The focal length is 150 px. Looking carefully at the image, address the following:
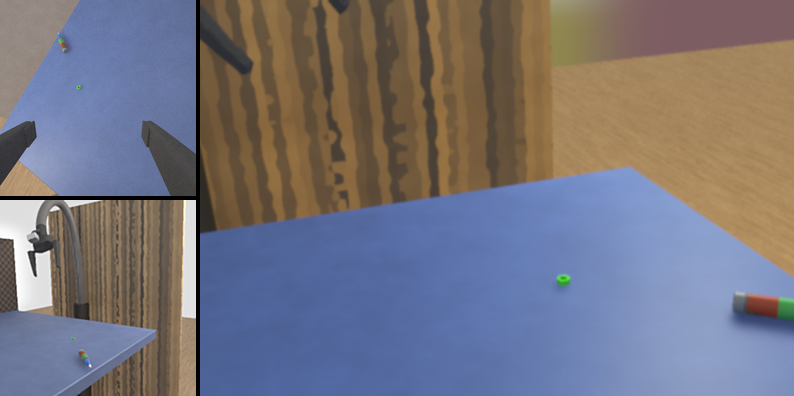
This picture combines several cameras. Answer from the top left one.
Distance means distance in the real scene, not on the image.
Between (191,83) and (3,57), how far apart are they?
756 millimetres

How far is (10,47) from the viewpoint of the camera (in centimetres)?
71.6

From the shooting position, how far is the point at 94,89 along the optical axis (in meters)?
0.380

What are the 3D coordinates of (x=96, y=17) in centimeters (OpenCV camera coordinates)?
(-0.4, -25.0, 47.0)

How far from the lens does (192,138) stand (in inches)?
10.62

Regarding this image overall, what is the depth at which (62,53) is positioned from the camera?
468 mm

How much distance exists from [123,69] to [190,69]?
144mm

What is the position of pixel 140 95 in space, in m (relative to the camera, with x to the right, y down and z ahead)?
(0.093, -0.005, 0.332)

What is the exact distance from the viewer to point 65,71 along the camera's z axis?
0.437 meters

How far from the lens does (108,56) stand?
15.81 inches

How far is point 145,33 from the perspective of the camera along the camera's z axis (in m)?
0.383

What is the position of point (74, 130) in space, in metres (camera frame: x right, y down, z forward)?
(-0.057, 0.078, 0.361)

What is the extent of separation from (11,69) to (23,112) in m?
0.417

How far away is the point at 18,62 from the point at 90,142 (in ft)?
2.095

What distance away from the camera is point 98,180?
30.3 centimetres

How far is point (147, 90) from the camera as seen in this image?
1.084 feet
